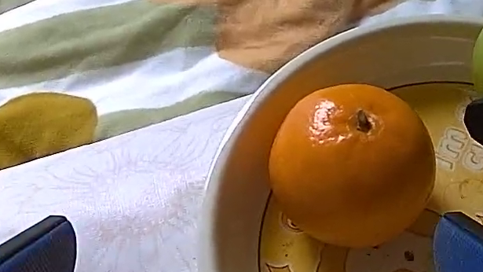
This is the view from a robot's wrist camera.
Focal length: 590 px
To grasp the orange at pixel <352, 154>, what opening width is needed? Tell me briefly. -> About 6.0 centimeters across.
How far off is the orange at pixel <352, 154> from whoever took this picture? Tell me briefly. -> Somewhere near 19.5 centimeters.
